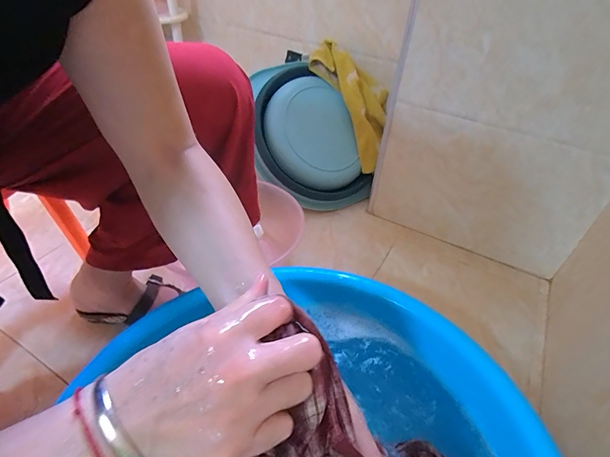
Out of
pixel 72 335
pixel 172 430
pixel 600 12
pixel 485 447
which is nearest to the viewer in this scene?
pixel 172 430

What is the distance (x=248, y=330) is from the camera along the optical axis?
0.218m

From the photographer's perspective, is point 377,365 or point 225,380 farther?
point 377,365

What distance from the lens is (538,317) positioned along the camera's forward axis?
27.17 inches

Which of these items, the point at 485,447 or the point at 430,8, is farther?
the point at 430,8

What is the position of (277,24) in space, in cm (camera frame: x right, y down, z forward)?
(-7.3, -55.0, 97.7)

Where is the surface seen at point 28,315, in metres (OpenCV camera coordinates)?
(-0.487, 0.153, 0.641)

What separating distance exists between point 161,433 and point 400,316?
0.349 meters

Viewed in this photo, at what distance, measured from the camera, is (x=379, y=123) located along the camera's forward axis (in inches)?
34.98

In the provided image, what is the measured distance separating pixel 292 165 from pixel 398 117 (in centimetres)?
24.7

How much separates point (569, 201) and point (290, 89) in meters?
0.610

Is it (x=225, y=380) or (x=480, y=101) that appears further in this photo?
(x=480, y=101)

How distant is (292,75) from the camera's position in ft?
2.836

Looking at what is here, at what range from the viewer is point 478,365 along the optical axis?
0.422 metres

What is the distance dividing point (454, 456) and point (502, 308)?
1.232ft

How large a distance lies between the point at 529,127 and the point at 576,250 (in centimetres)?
25.0

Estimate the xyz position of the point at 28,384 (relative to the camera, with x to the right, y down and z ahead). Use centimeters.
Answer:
(-41.2, 23.3, 54.2)

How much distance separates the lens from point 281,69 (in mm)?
884

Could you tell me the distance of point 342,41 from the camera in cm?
91.3

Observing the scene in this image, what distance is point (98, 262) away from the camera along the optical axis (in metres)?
0.544

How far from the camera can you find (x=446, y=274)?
75.3 centimetres

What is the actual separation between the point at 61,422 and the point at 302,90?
2.548 feet

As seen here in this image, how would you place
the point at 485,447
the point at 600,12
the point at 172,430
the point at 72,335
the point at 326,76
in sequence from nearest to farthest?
the point at 172,430 < the point at 485,447 < the point at 600,12 < the point at 72,335 < the point at 326,76
